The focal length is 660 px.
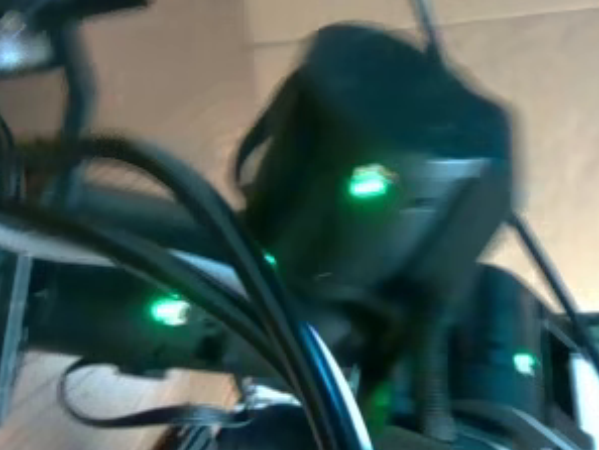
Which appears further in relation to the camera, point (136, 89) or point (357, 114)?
point (136, 89)

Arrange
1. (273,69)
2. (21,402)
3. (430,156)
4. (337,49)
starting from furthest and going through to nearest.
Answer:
(273,69)
(21,402)
(337,49)
(430,156)

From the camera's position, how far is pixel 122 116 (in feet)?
2.001

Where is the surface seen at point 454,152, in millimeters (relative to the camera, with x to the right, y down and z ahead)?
(40, -18, 164)

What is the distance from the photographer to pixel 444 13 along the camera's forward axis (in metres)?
0.840

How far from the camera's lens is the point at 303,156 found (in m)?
0.172

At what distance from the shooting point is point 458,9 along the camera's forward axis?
83.4cm

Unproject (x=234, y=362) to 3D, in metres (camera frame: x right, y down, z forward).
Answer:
(-0.019, 0.043, 0.207)

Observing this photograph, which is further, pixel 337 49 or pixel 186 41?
pixel 186 41

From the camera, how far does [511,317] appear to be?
0.768 ft

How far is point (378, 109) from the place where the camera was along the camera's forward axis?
0.167m

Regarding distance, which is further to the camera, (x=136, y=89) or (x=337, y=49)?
(x=136, y=89)

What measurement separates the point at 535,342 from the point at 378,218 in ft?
0.357

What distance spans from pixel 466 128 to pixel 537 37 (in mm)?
727

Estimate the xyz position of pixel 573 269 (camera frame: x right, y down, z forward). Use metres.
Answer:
(0.393, 0.063, 0.895)

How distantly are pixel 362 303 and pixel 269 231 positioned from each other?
0.121 feet

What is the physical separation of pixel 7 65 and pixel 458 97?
4.86 inches

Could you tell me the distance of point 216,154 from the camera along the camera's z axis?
796 millimetres

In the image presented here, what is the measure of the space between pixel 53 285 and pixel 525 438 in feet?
0.512

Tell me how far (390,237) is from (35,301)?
0.338 feet

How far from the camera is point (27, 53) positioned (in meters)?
0.191

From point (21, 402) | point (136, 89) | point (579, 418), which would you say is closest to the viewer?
point (579, 418)

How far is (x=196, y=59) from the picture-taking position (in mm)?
759
